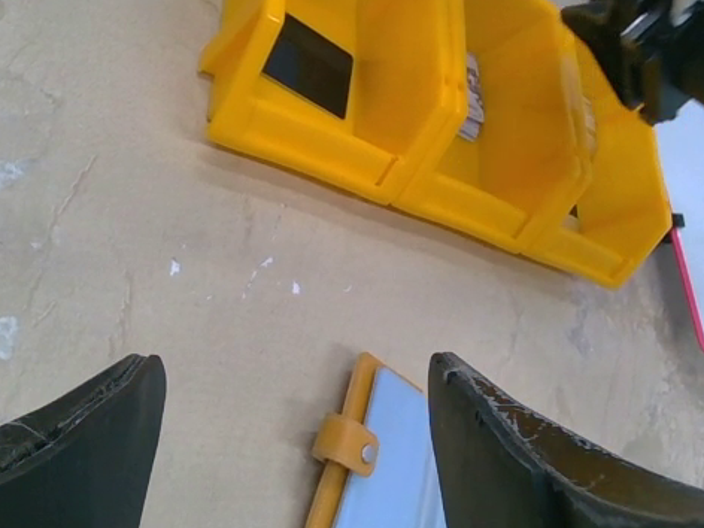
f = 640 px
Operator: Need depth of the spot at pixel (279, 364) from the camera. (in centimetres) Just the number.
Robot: 33.3
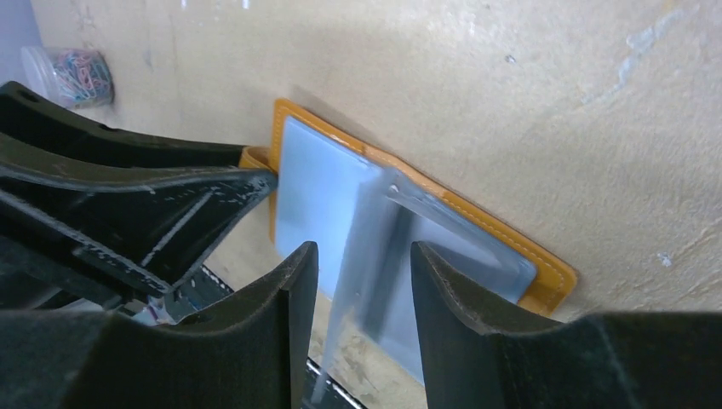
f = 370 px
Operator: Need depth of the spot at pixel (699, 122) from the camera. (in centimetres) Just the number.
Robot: 9.7
